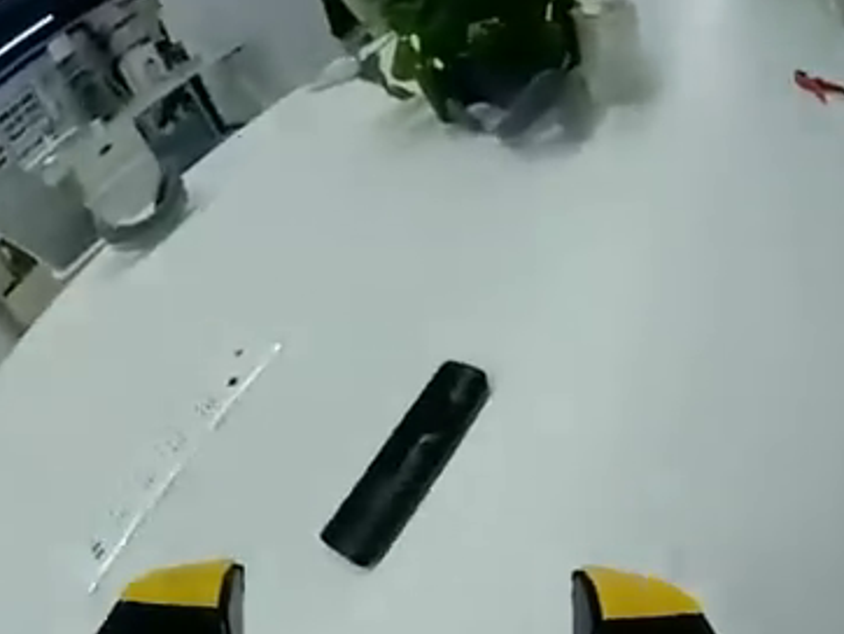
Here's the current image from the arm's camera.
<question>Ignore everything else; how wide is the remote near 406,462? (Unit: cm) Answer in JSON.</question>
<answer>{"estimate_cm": 4.2}</answer>
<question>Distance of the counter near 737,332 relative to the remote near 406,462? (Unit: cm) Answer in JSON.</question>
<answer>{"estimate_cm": 24.7}</answer>
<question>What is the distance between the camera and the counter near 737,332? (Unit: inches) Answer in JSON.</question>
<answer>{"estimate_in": 11.5}</answer>
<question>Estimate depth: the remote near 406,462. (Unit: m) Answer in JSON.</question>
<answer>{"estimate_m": 0.305}</answer>
